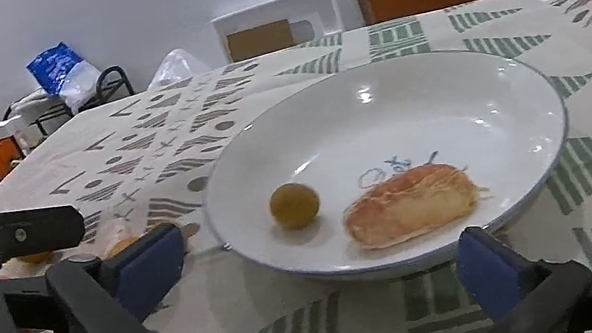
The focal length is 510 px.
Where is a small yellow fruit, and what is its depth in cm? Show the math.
Pixel: (293, 206)
Edges: (269, 206), (319, 206)
Size in the image = 319 − 269 = 50 px
Physical size ≈ 2.8 cm
Depth = focal length × physical size ÷ size in the image = 510 × 2.8 ÷ 50 = 28.6 cm
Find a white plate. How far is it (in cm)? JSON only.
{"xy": [481, 114], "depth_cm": 31.2}
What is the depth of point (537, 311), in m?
0.071
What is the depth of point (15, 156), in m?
2.185
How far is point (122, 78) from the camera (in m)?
2.011
